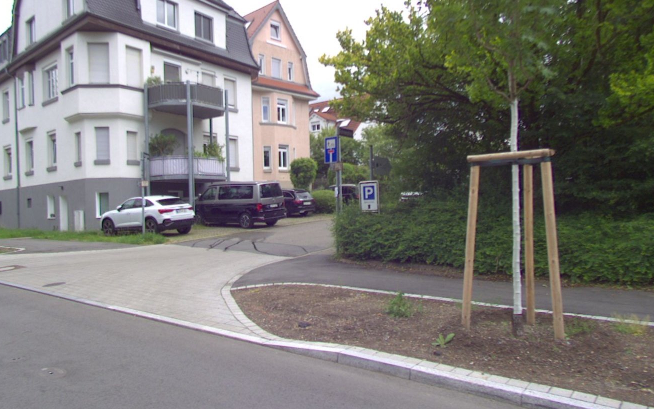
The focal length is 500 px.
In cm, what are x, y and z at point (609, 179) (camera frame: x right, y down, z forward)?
(478, -42, 897)

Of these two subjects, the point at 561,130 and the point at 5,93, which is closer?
the point at 561,130

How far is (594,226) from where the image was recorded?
899 cm

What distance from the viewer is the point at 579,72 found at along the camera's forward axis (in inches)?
352

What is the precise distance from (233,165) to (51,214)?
996 cm

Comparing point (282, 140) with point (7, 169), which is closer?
point (7, 169)

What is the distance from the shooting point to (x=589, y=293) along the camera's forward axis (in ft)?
24.0

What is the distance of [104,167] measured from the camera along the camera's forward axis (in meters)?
21.6

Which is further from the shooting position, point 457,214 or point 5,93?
point 5,93

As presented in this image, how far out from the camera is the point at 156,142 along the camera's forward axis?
22.7 meters

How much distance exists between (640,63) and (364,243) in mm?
5675

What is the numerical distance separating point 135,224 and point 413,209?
38.1 feet

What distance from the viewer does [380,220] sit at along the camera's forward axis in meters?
11.3

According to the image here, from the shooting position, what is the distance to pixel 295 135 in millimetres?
38480

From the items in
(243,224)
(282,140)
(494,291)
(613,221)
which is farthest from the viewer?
(282,140)

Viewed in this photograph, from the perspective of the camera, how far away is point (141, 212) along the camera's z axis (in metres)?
18.5

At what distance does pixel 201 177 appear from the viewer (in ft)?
74.2

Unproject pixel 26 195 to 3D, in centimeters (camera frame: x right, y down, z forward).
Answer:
(-1656, -46, 2611)

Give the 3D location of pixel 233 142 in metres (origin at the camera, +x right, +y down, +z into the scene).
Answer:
(-5.49, -3.49, 28.63)

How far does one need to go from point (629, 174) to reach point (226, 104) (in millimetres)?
22173

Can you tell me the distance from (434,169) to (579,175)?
320 cm

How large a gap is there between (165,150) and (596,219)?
19087 millimetres

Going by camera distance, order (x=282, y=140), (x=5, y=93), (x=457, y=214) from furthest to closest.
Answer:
(x=282, y=140) > (x=5, y=93) > (x=457, y=214)
